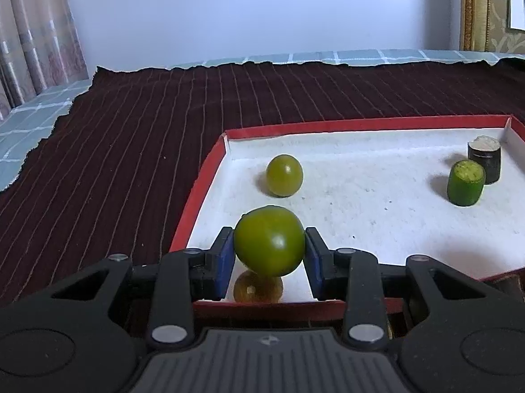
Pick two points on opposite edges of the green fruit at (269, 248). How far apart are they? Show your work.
Actual span ~ 3.0 cm
Opposite edges: (269, 205), (269, 276)
Apparent span = 276 - 205 = 71 px
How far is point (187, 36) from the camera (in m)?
0.935
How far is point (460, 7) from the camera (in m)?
0.652
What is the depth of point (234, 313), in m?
0.166
